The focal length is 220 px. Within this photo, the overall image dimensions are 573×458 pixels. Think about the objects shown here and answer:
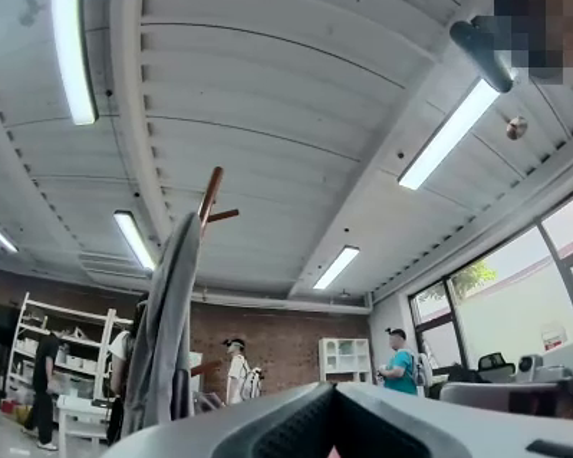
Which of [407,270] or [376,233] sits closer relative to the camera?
[376,233]

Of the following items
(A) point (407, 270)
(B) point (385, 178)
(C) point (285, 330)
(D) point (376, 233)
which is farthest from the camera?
(C) point (285, 330)

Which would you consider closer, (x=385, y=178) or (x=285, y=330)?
(x=385, y=178)

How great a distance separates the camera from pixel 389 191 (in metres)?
2.045

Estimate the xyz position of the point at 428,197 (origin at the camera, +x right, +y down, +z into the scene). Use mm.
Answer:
(1473, -402, 2022)

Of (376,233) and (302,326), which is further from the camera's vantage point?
(302,326)

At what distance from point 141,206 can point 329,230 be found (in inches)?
83.48

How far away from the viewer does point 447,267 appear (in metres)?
2.600

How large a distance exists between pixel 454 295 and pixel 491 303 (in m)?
0.624

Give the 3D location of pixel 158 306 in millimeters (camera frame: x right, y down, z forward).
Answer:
(-187, 101, 286)

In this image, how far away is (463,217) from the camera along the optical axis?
2162 millimetres

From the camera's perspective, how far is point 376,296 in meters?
3.820

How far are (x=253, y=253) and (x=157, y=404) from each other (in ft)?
9.472

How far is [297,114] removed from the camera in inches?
62.76

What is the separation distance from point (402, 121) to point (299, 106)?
2.384ft

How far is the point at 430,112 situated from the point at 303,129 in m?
0.972

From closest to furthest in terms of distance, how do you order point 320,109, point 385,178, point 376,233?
point 320,109 → point 385,178 → point 376,233

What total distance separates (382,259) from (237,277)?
7.859 feet

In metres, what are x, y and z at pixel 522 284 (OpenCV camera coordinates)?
(2.805, 0.513, 1.605)

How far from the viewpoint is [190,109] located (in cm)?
158.7

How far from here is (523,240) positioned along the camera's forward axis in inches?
67.79

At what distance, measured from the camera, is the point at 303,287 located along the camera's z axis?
12.450ft

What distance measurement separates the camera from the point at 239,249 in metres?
2.996
